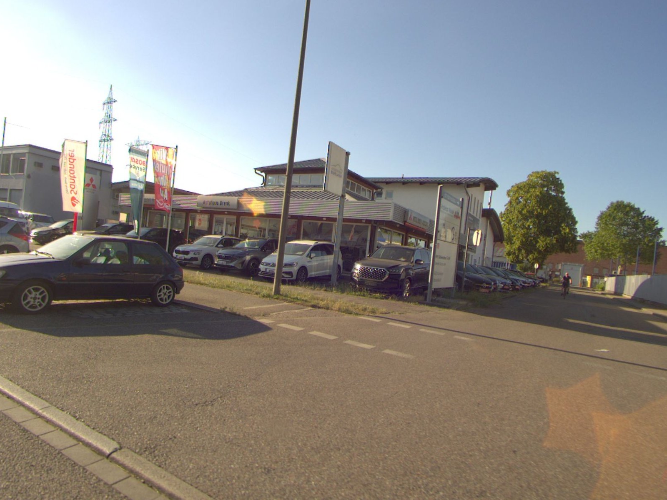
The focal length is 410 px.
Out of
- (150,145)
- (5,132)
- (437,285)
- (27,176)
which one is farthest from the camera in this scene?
(27,176)

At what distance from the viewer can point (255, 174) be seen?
29.0 m

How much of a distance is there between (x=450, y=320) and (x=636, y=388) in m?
4.81

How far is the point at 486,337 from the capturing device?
8.75m

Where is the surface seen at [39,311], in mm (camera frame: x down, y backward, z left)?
(948, -6329, 4712)

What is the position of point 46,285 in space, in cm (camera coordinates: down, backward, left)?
(55, -649, 471)

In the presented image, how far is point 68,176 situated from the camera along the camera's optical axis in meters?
22.7

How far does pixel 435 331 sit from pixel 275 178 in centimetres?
2332

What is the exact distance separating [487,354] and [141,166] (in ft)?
59.6

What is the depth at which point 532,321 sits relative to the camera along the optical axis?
12581 millimetres

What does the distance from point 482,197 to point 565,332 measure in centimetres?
3077

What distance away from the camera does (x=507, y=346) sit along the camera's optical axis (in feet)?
26.3

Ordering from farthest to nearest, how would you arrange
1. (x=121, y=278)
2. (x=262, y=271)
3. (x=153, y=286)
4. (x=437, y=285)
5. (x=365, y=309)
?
(x=262, y=271)
(x=437, y=285)
(x=365, y=309)
(x=153, y=286)
(x=121, y=278)

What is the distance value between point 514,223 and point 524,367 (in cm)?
5770

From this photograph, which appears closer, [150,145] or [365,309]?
[365,309]

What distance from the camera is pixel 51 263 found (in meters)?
6.52

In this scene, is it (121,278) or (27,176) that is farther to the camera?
(27,176)

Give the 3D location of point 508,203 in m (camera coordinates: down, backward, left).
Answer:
(-6.26, -59.28, -24.45)

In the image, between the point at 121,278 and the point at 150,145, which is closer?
the point at 121,278

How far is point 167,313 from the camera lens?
309 inches

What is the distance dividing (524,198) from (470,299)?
47.3 metres

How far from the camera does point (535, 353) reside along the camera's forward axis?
7.65m

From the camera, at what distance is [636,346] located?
9.84 metres
